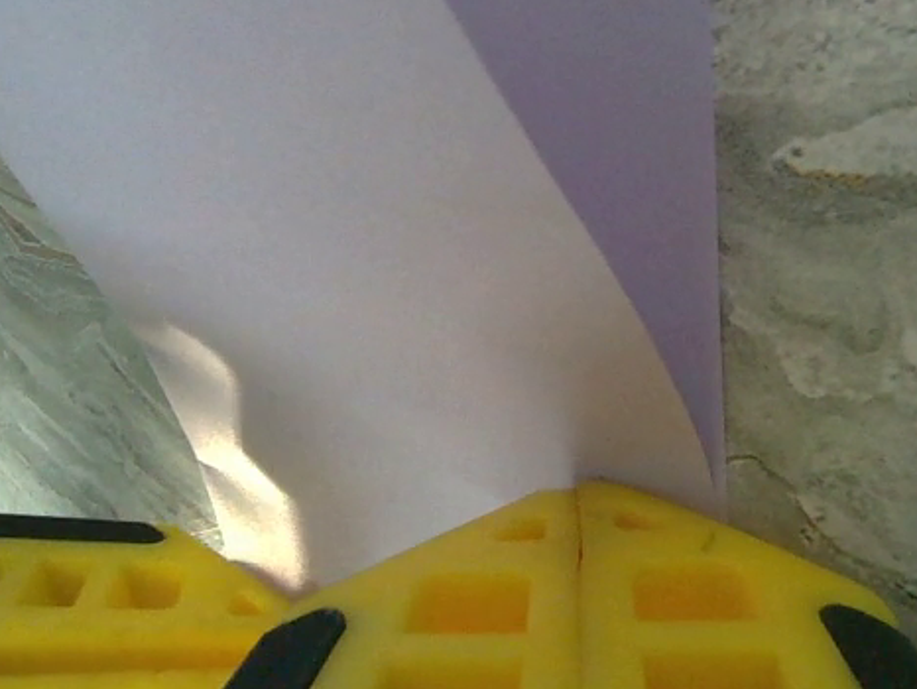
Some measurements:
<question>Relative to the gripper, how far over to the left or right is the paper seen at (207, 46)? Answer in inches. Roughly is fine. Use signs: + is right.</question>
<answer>-2</answer>
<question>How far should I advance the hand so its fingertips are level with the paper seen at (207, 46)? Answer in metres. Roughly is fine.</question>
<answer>0.04</answer>
